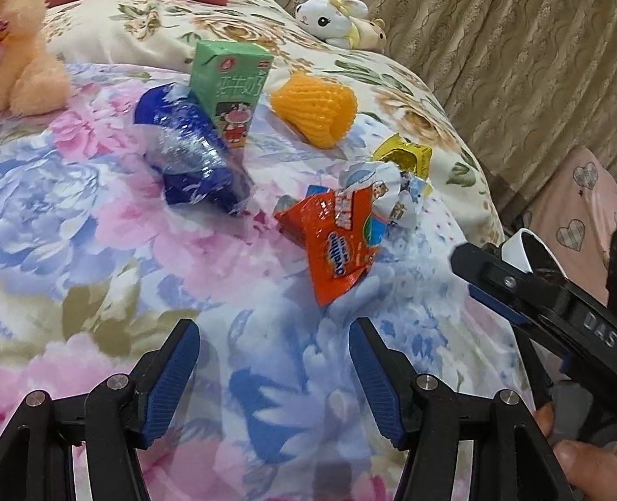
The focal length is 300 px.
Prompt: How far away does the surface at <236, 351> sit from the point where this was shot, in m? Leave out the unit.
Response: 0.132

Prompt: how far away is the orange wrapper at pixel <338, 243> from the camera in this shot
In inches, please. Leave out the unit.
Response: 6.5

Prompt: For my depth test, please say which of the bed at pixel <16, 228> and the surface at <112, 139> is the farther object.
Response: surface at <112, 139>

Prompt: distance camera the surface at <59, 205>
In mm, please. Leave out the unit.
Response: 135

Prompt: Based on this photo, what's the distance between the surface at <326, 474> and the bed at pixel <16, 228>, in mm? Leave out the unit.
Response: 208

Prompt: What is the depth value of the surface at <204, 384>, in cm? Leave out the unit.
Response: 11.6

